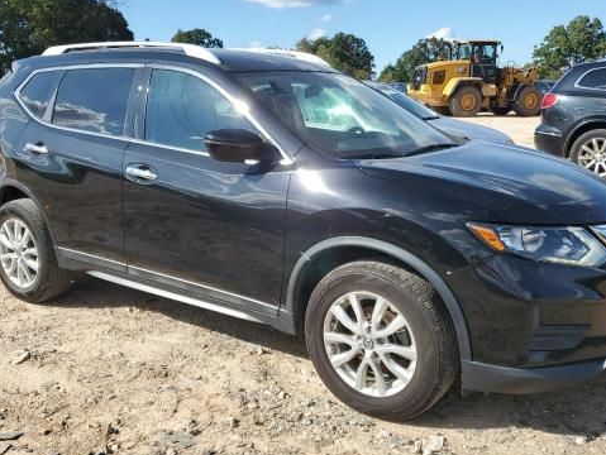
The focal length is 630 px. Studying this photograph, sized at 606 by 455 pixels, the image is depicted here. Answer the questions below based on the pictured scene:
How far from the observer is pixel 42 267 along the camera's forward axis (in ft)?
14.5

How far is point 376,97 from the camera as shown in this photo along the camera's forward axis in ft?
13.8

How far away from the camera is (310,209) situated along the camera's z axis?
3071mm

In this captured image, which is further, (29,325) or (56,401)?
(29,325)

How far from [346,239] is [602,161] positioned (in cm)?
677

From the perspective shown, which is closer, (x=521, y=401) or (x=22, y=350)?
(x=521, y=401)

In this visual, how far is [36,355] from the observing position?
3809mm

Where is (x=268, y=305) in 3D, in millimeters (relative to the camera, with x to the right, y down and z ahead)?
(-179, 409, 3321)

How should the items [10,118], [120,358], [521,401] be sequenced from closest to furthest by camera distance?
[521,401], [120,358], [10,118]

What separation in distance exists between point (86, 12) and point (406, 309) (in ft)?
234

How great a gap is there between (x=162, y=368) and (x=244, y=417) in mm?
748

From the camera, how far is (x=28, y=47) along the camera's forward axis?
65106 millimetres

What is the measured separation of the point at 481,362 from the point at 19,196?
11.5ft

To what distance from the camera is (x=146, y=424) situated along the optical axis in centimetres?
304

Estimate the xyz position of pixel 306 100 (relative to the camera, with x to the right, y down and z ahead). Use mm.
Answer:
(23, -746, 3705)

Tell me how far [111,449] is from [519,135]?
15.1 meters

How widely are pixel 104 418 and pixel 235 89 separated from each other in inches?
72.2

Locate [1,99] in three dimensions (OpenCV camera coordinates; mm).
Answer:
(-2230, -952, 4751)

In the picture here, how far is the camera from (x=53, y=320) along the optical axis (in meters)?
4.34

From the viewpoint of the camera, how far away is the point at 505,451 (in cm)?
274

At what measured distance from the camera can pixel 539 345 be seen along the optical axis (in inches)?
106

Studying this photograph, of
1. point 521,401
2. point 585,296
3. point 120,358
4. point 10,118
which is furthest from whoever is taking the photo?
point 10,118
